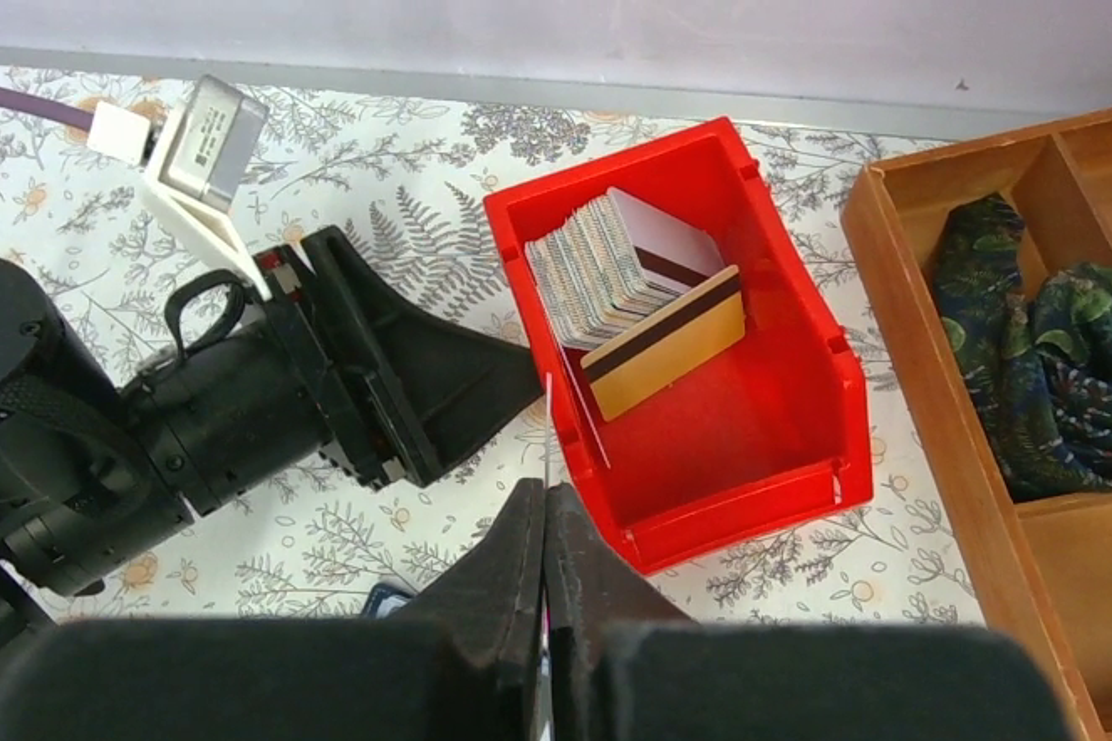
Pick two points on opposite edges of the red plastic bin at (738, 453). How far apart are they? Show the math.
Real span: about 18.2 cm
Edges: (625, 151), (753, 536)
Span in pixels = sqrt((753 - 625)^2 + (536 - 151)^2) = 406 px
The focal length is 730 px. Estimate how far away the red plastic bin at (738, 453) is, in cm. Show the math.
Distance = focal length * real span / span in pixels = 730 * 18.2 / 406 = 32.7 cm
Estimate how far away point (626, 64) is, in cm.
42.6
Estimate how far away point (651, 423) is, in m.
0.368
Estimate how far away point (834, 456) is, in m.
0.308
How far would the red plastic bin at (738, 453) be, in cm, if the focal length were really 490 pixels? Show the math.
Distance = focal length * real span / span in pixels = 490 * 18.2 / 406 = 22.0 cm
